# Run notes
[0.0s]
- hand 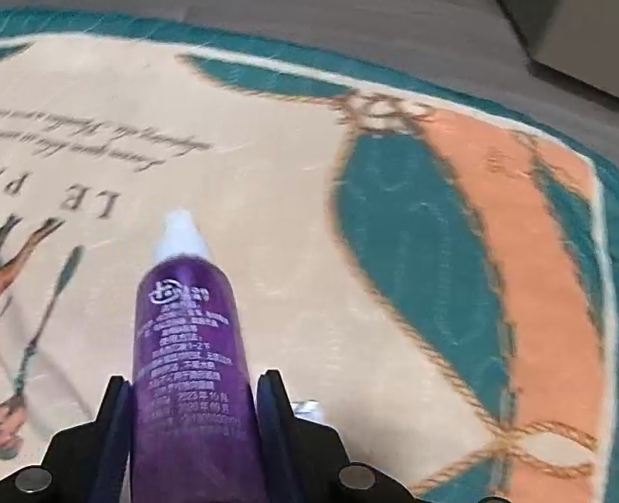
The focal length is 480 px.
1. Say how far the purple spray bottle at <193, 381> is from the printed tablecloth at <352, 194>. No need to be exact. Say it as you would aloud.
Thirteen centimetres
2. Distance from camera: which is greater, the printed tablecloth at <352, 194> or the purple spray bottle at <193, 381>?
The printed tablecloth
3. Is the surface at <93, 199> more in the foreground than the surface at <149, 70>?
Yes
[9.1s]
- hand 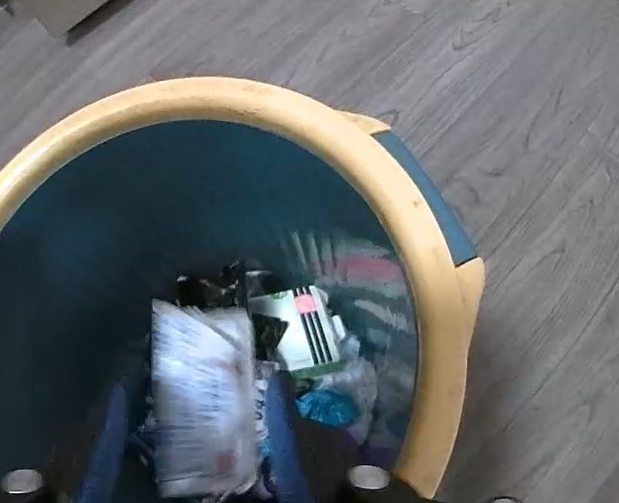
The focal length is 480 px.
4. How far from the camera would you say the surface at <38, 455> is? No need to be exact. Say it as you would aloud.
Twenty-three centimetres
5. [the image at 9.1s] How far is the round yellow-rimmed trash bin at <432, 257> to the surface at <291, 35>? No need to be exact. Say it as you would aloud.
Fifty centimetres
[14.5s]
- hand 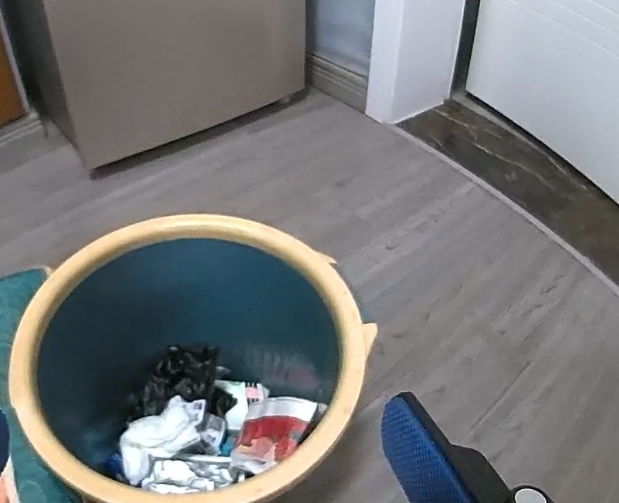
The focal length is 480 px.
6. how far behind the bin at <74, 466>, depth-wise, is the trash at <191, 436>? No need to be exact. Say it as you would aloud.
Sixteen centimetres
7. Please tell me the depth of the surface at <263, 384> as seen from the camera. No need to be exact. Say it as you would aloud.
Fifty-three centimetres
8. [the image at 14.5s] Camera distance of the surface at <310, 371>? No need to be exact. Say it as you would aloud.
Forty-three centimetres
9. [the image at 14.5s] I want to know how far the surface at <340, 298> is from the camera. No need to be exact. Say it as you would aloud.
Thirty-six centimetres
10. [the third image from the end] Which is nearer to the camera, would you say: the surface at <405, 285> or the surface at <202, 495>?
The surface at <202, 495>
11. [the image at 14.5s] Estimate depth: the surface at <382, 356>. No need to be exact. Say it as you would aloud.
Sixty-four centimetres
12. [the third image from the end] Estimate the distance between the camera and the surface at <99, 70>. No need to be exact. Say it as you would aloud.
Twenty-three centimetres
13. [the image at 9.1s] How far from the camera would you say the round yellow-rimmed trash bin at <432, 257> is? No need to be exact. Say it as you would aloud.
Seventeen centimetres
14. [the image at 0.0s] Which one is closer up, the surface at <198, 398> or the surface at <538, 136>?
The surface at <198, 398>
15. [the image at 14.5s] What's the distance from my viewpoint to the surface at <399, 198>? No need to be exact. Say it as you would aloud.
Ninety centimetres
